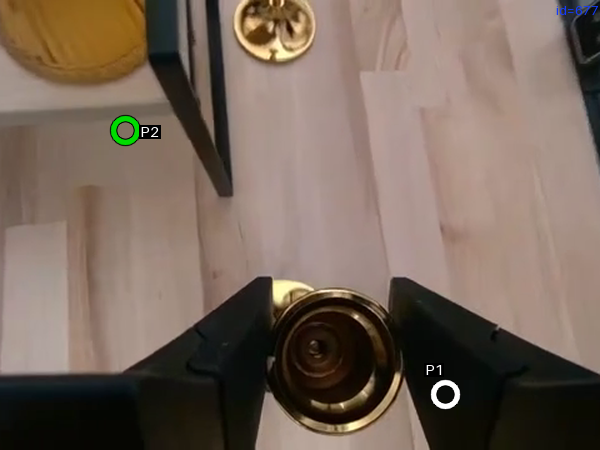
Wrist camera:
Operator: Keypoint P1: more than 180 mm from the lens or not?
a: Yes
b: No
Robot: b
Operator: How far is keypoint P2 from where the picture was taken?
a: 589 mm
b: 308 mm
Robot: b
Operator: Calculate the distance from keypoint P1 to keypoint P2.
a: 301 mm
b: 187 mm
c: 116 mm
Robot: a
